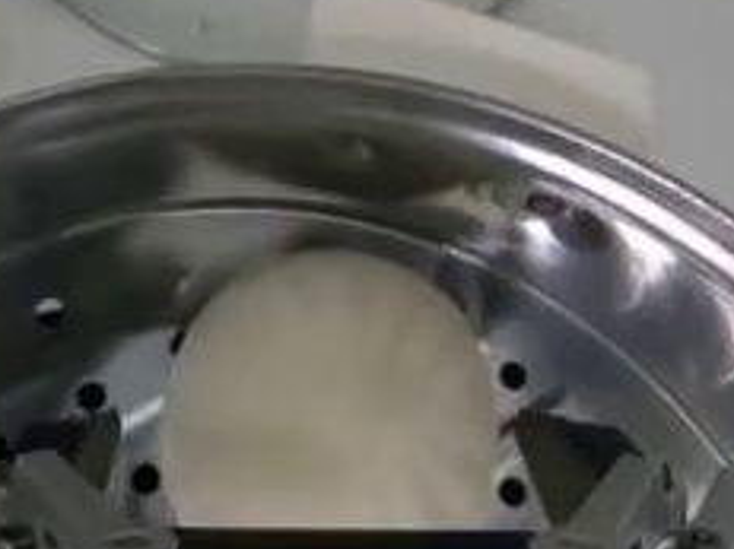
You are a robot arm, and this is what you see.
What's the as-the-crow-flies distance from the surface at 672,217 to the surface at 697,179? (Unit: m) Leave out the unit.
0.272

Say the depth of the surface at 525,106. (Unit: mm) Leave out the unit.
215

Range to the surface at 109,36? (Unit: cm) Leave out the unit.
42.6

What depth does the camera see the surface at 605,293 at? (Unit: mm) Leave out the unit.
234

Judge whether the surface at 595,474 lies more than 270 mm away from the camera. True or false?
false

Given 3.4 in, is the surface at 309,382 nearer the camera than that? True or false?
false

